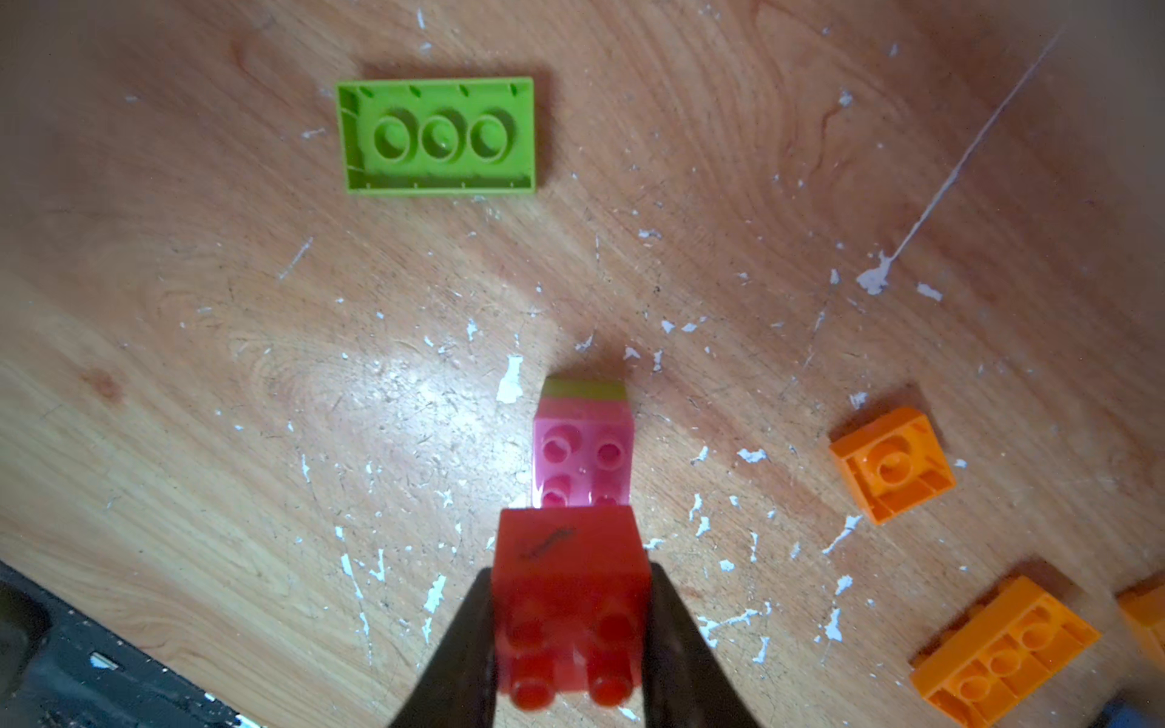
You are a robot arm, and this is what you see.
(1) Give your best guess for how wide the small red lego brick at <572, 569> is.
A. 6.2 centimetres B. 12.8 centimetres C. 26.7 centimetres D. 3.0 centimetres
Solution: D
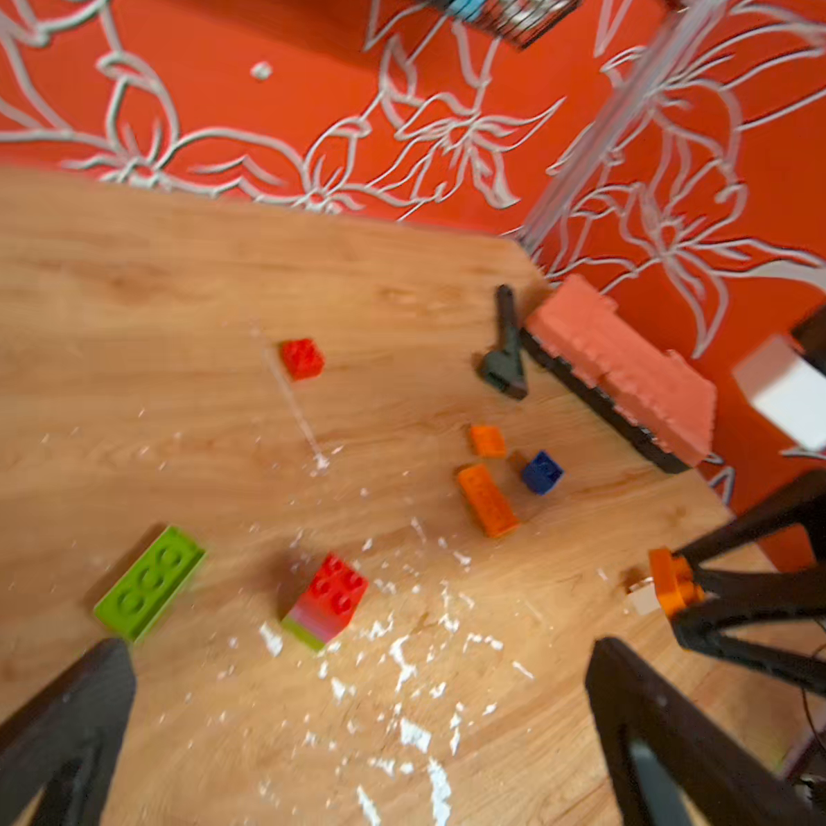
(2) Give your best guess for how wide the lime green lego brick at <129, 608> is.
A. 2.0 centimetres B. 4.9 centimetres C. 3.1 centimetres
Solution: C
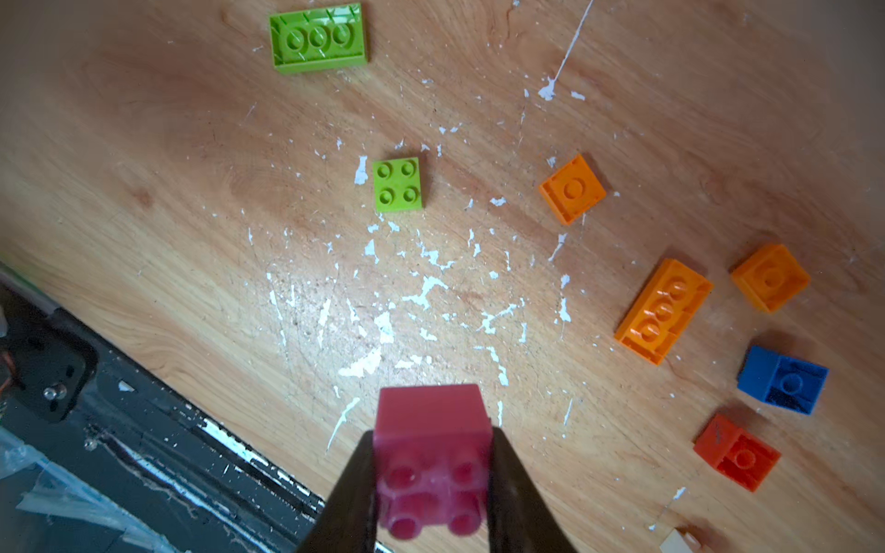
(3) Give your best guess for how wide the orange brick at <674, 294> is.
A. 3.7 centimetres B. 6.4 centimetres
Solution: A
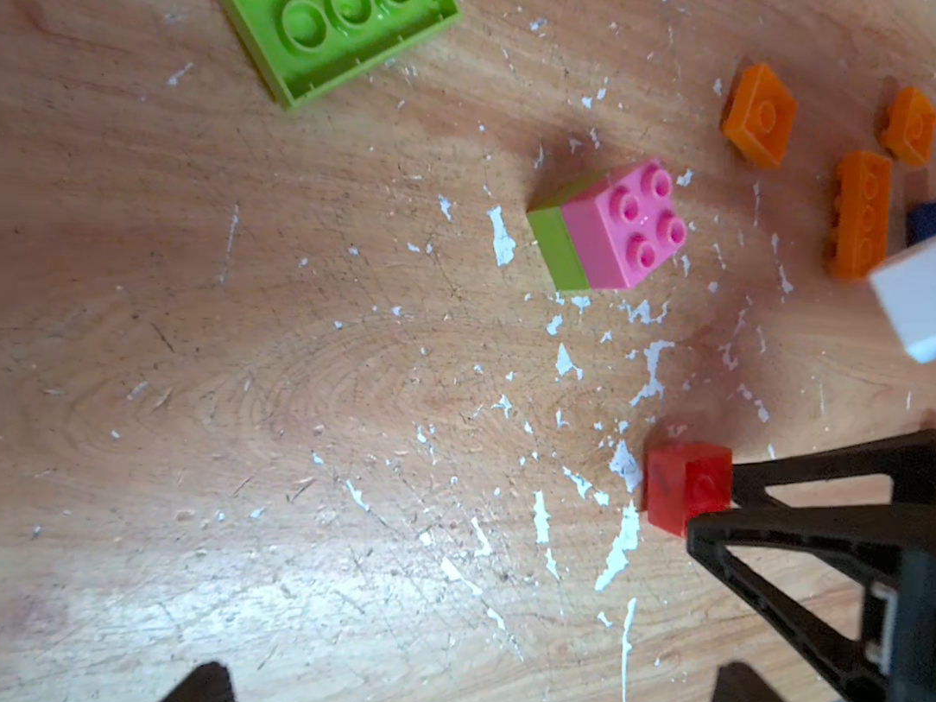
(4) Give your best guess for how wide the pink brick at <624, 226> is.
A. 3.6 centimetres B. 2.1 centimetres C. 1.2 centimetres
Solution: A
